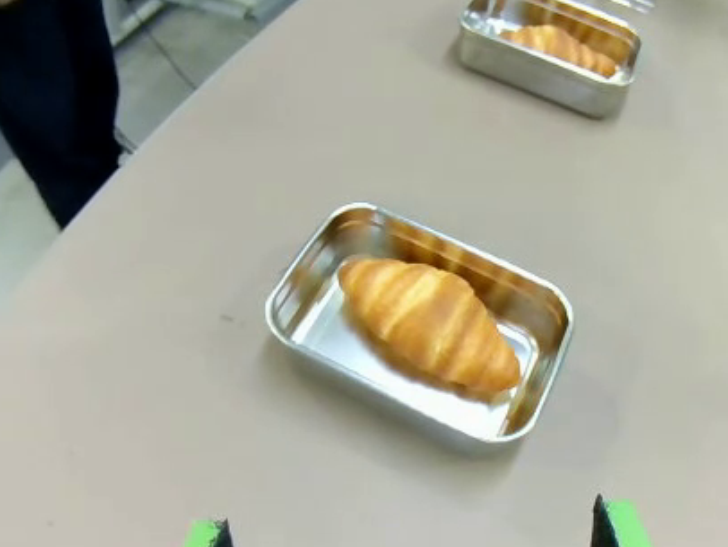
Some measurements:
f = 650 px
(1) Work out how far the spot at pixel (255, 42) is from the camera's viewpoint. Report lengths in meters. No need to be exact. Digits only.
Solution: 0.67
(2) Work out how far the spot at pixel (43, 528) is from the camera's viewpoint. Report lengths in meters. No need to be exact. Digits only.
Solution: 0.37
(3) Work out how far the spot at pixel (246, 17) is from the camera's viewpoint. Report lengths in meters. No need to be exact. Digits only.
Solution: 2.32
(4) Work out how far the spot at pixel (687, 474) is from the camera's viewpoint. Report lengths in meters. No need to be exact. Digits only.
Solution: 0.42
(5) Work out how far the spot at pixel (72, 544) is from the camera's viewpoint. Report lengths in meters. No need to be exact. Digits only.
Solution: 0.37
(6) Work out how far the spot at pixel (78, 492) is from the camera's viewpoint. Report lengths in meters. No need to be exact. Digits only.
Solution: 0.39
